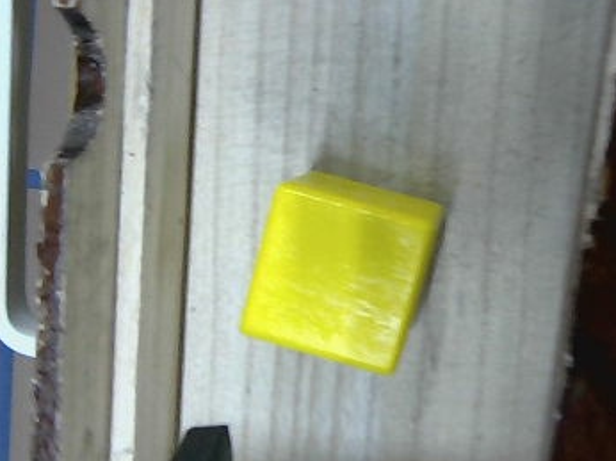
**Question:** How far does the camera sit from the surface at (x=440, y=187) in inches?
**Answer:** Roughly 11.1 in.

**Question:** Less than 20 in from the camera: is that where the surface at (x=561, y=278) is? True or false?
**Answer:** True.

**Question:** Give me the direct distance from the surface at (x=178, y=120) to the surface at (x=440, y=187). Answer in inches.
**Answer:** Roughly 3.6 in.

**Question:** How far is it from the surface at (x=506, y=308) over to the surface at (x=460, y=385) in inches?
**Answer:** Roughly 1.3 in.

